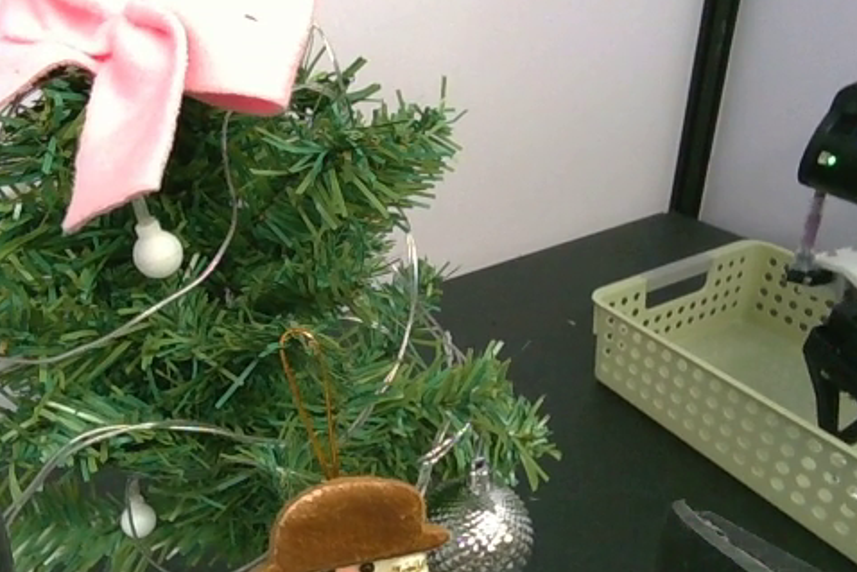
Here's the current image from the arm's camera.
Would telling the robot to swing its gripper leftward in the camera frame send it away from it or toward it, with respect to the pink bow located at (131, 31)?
toward it
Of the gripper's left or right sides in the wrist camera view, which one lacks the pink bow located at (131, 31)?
right
